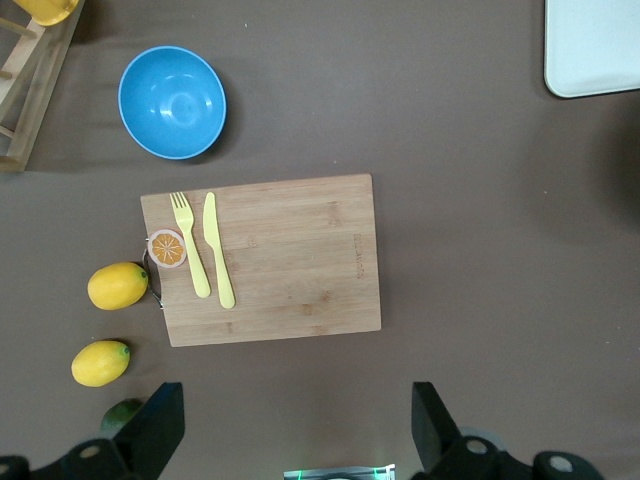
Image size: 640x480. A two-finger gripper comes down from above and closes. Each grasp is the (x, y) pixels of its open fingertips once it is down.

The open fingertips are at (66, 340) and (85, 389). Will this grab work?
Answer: No

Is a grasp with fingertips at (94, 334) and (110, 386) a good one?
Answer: Yes

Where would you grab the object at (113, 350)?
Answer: [[82, 340], [125, 378]]

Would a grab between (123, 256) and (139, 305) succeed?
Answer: Yes

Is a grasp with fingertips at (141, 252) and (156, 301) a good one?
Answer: No

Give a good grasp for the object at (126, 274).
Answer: [[103, 258], [140, 306]]

